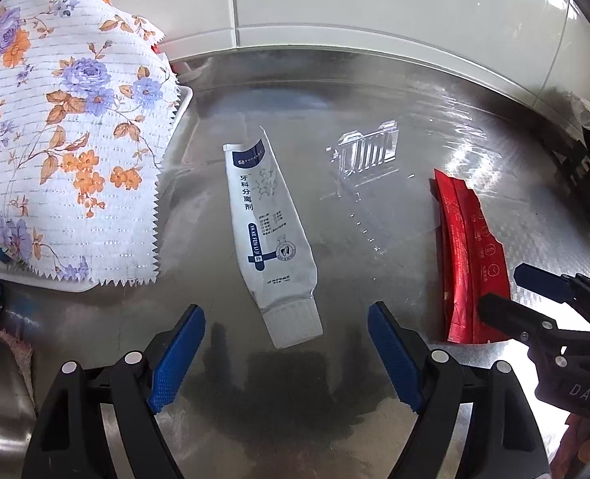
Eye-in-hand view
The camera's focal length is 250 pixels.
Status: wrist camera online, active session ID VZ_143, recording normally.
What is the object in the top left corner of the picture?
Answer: A floral cloth
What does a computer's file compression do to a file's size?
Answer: Makes it smaller
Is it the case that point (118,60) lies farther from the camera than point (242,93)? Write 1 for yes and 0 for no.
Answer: 0
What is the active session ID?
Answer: VZ_143
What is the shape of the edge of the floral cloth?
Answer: The edge is zigzag, with small pointed teeth.
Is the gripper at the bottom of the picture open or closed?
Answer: Open
